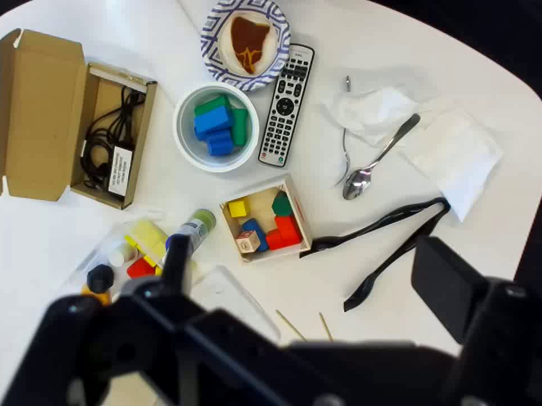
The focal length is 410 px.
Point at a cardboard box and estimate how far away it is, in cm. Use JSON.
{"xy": [58, 92], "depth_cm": 77.7}
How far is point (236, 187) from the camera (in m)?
0.82
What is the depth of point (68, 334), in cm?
9.6
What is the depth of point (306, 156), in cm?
76.8
